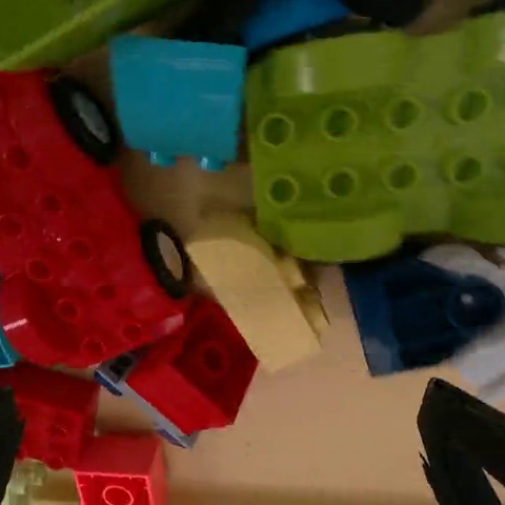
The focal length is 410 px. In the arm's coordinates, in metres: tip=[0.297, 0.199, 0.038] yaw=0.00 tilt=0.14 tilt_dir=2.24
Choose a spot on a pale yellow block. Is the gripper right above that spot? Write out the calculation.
Pale yellow block: at (253, 295)
Spot straight below the gripper: (227, 335)
Error right in the picture ≈ 0.007 m
Error up in the picture ≈ 0.013 m
Picture right, in the arm's axes = (cos(yaw), sin(yaw)) = (cos(0.00), sin(0.00)) = (1.000, 0.000)
Picture up, in the arm's axes = (-sin(yaw), cos(yaw)) = (0.000, 1.000)
Move = error right × picture right + error up × picture up = 0.007 × (1.000, 0.000) + 0.013 × (0.000, 1.000) = (0.007, 0.013) m
Goal = tip + move = (0.297, 0.199) + (0.007, 0.013) = (0.304, 0.212) m
Length of the move = √(0.007² + 0.013²) = 0.015 m
Lined up (within 0.02 m)? 0.015 < 0.02, so yes
